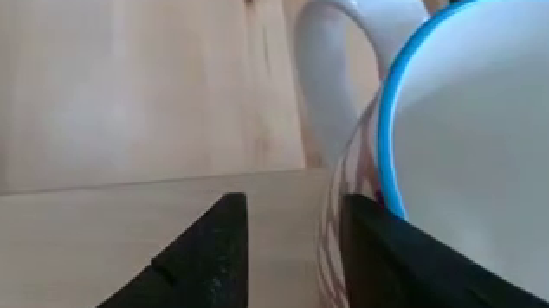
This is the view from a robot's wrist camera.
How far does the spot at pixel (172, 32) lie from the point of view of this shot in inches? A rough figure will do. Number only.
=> 11
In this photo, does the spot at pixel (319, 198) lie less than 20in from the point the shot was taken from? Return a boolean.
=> True
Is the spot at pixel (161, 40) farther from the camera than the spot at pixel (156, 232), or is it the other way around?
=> spot at pixel (161, 40)
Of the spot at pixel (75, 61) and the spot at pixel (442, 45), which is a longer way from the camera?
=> spot at pixel (75, 61)
